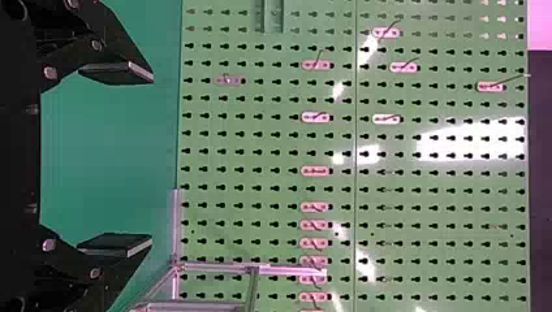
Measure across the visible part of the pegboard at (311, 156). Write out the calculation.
Physical size ≈ 98.8 cm
Edge pixels: (180, 156), (525, 156)
Apparent size = 525 − 180 = 345 px
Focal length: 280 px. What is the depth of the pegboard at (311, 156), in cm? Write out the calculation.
Distance = focal length × physical size ÷ apparent size = 280 × 98.8 ÷ 345 = 80.2 cm
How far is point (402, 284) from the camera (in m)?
0.78
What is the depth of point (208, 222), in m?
0.78
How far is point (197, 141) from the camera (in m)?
0.78
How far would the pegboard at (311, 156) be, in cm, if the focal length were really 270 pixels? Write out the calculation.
Distance = focal length × physical size ÷ apparent size = 270 × 98.8 ÷ 345 = 77.3 cm
